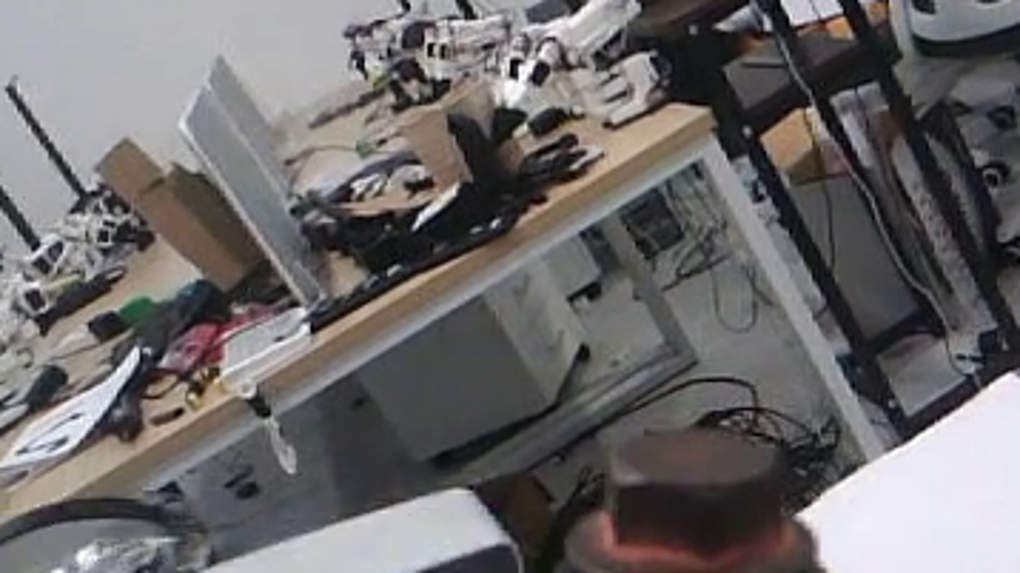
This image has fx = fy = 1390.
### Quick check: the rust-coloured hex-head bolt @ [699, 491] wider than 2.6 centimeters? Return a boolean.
false

